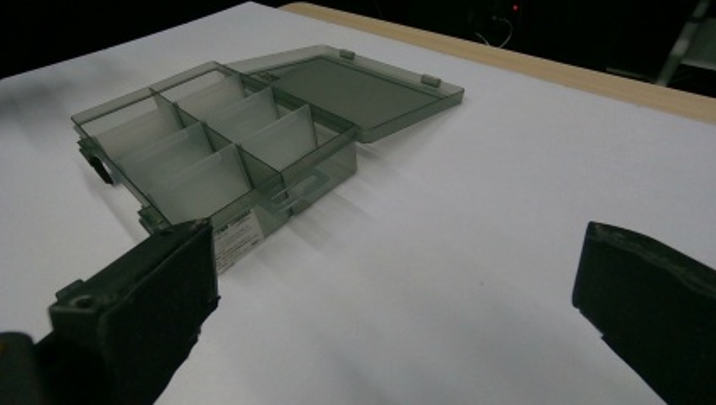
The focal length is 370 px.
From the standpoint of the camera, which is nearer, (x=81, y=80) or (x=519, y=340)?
(x=519, y=340)

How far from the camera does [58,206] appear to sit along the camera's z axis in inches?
10.76

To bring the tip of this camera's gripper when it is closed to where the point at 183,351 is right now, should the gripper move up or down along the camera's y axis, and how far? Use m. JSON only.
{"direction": "down", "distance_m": 0.023}

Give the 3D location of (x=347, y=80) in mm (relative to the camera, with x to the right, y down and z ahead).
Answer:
(-10, -127, 377)

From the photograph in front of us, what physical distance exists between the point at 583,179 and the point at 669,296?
0.217 m

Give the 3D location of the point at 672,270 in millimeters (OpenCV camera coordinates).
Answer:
(53, 11, 60)

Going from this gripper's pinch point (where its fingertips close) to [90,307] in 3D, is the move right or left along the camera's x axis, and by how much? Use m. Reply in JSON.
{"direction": "left", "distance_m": 0.049}

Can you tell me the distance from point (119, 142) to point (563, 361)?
0.317 metres

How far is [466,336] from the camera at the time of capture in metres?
0.178

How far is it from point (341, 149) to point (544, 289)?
0.144 metres

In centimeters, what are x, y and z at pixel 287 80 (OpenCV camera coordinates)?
(-7.2, -13.0, 38.5)

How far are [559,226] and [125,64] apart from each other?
51.8 cm

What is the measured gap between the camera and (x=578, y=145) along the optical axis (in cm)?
27.6

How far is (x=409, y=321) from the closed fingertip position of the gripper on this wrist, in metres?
0.092

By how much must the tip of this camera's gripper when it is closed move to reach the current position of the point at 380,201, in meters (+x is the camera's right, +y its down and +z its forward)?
(0.007, -0.010, 0.137)

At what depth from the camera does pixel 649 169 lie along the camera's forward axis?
9.90 inches

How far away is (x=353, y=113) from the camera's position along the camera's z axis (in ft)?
1.078

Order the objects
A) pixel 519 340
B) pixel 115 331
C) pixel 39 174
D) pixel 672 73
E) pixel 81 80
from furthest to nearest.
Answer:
1. pixel 672 73
2. pixel 81 80
3. pixel 39 174
4. pixel 519 340
5. pixel 115 331

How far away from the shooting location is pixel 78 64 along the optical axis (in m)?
0.476

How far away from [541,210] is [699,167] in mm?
121

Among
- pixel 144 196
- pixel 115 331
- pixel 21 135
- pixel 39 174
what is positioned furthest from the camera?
pixel 21 135

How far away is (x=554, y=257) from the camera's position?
206 mm

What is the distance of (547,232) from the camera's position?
0.220 m

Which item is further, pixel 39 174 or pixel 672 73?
pixel 672 73

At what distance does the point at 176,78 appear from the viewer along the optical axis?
32.9 cm

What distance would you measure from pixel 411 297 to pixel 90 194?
10.05 inches
